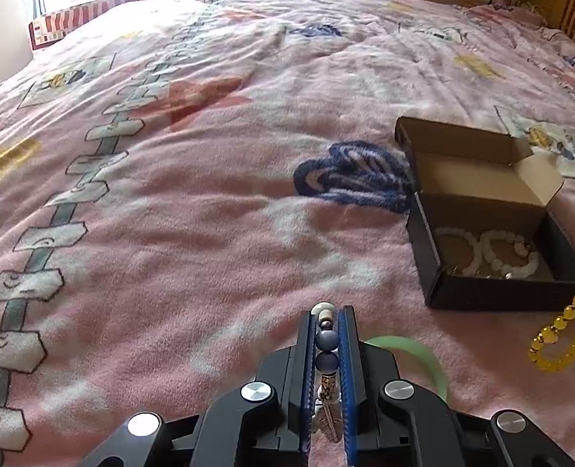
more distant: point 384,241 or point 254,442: point 384,241
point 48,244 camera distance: 28.3 cm
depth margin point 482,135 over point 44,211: 5.5 cm
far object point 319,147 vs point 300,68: point 300,68
